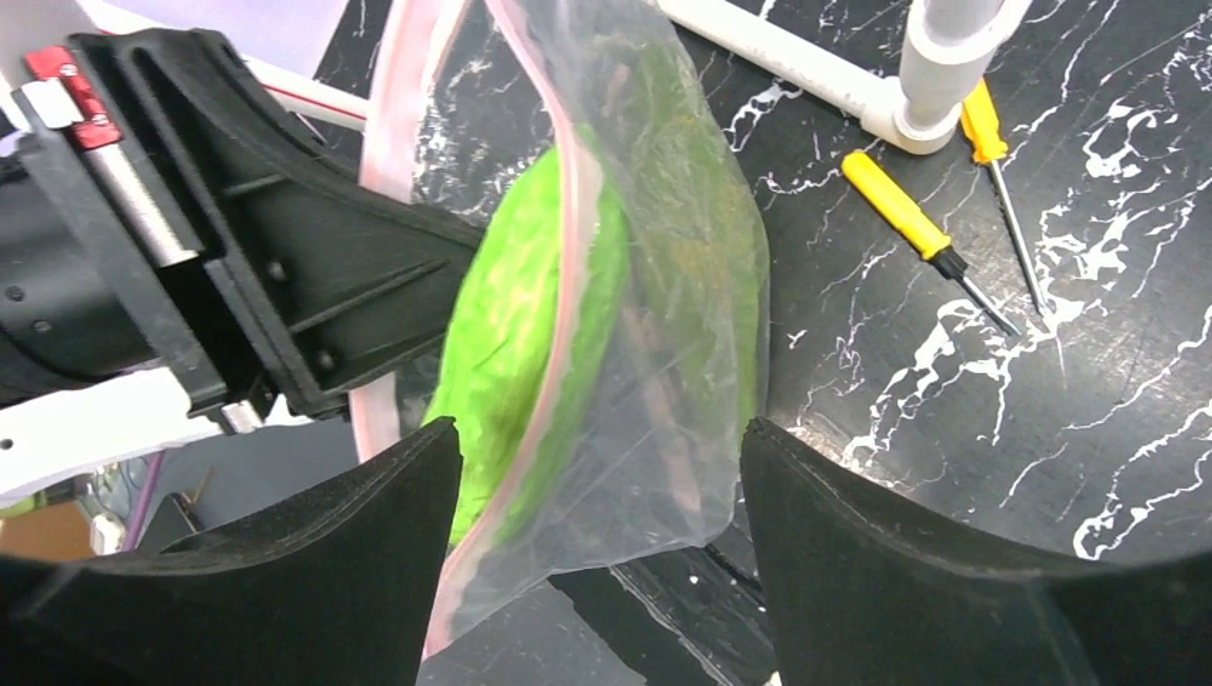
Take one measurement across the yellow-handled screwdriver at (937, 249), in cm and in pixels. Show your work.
Physical size: about 15.0 cm
Edges: (847, 156), (1019, 335)
Size in pixels = sqrt((1019 - 847)^2 + (335 - 156)^2) = 248 px
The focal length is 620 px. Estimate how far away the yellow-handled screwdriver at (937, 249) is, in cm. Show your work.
Depth = focal length * physical size / size in pixels = 620 * 15.0 / 248 = 37.5 cm
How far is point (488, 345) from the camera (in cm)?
16.2
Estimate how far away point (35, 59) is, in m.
0.13
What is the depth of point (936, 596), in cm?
6.2
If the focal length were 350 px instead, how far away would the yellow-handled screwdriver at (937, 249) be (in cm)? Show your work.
Depth = focal length * physical size / size in pixels = 350 * 15.0 / 248 = 21.2 cm
